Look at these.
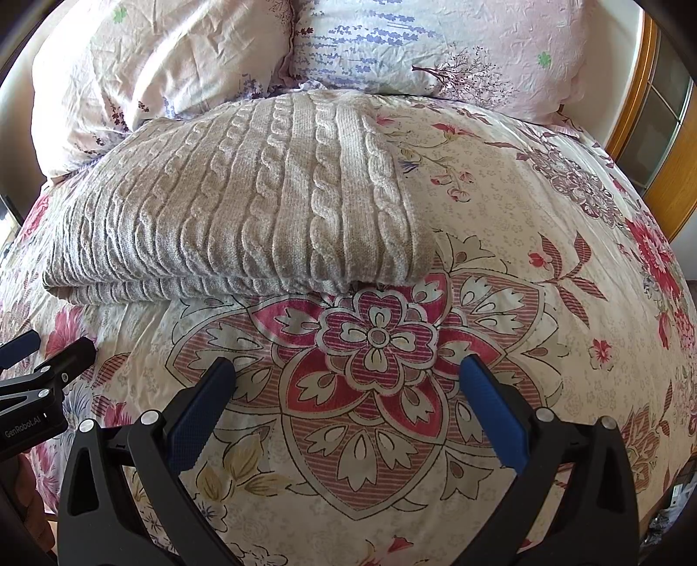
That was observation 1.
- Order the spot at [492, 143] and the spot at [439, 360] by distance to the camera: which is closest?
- the spot at [439, 360]
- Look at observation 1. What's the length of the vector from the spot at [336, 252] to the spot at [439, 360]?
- 2.7 inches
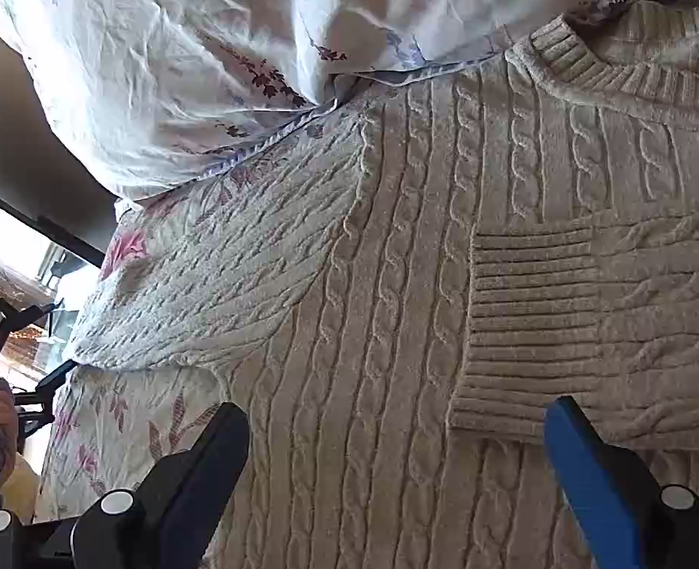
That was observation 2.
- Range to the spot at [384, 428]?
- 6.3 inches
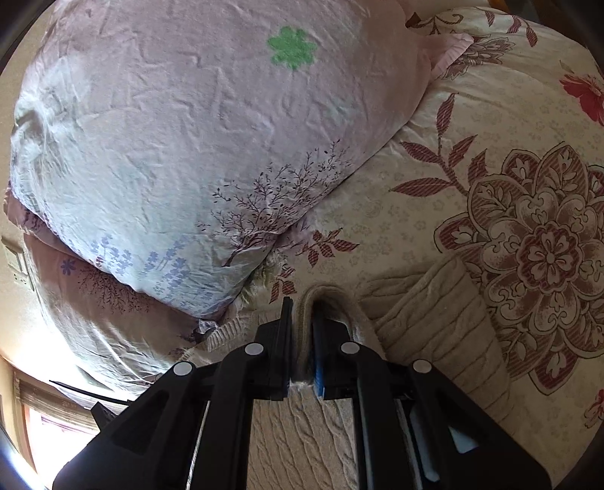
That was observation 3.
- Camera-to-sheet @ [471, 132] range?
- 4.4 inches
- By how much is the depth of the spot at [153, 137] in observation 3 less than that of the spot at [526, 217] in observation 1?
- 2.9 inches
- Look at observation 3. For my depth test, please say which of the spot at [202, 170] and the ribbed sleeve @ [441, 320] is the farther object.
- the spot at [202, 170]
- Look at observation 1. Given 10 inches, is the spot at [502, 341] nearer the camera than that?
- yes
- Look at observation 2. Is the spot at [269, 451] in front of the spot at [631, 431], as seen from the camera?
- no
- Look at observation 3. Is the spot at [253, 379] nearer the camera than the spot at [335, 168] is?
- yes
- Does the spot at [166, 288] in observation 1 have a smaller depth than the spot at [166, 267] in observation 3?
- yes
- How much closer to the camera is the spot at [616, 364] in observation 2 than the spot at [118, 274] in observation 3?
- 2.6 inches
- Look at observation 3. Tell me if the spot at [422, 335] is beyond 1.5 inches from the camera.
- yes
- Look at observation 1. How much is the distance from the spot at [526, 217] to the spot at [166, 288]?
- 9.4 inches
